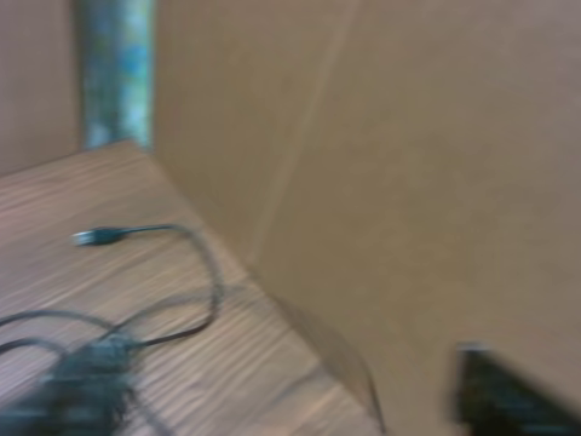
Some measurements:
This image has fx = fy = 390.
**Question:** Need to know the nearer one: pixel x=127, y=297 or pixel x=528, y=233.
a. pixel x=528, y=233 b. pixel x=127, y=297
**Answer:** a

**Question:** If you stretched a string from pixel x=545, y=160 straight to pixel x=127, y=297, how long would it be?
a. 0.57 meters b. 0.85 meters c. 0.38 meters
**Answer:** c

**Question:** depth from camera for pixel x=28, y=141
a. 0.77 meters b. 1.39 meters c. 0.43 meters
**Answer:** c

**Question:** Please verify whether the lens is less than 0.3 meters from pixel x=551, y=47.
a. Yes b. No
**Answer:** a

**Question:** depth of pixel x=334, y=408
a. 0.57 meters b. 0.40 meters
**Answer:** b

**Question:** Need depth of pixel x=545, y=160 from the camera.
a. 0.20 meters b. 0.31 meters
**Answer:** a

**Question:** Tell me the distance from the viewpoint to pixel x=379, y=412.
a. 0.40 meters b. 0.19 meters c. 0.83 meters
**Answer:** a

